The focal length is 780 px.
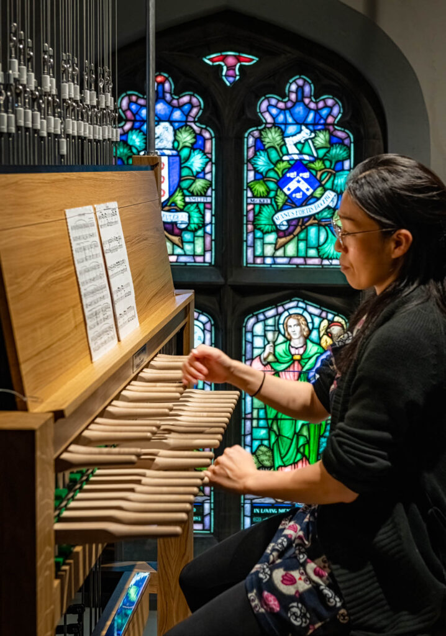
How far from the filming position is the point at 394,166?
4.79 ft

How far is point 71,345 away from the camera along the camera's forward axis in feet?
4.50

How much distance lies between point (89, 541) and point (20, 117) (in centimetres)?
83

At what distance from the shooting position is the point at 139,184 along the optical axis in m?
2.23

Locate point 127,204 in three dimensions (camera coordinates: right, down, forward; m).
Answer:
(-0.25, -0.30, 2.04)

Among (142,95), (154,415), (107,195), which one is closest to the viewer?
(154,415)

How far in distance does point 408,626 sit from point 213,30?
136 inches

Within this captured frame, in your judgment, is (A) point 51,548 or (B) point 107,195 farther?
(B) point 107,195

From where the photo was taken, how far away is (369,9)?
391 cm

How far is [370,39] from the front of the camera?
3922mm

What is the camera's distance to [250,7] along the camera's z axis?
3.93 meters

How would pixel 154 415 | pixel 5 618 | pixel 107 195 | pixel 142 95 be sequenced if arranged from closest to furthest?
pixel 5 618
pixel 154 415
pixel 107 195
pixel 142 95

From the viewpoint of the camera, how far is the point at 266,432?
4.31 metres

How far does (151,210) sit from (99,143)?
257 millimetres

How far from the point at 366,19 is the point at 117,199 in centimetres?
250

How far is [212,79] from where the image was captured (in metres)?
4.14

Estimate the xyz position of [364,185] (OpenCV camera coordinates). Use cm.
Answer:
(27, -25, 147)

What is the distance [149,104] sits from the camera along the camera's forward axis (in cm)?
264

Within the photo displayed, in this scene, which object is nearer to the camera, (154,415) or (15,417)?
(15,417)

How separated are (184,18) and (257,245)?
1.23m

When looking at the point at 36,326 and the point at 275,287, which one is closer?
the point at 36,326

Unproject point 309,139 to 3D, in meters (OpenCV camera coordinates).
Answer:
(0.46, -0.96, 4.19)

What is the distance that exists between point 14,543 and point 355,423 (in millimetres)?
596
